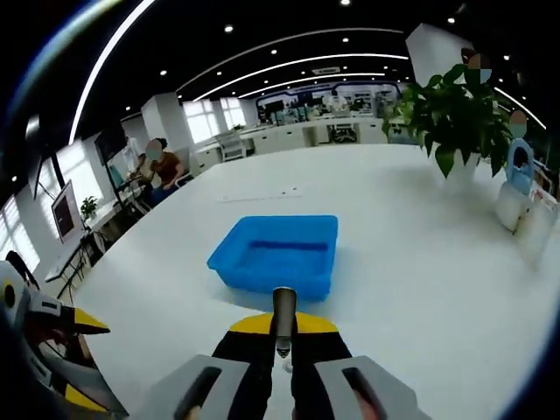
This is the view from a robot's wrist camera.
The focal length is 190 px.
The spot at (x=284, y=146) is how far from the camera?
2546 millimeters
Can you tell how far the spot at (x=145, y=256) is from the camera?
389 millimeters
How far does the spot at (x=345, y=308) lie from the point of view of this shot?
197 millimeters
Could you estimate how far the spot at (x=354, y=235) is from the camera?
301 millimeters
Estimate the true distance between the spot at (x=284, y=146) and the spot at (x=156, y=195).
1913 millimeters
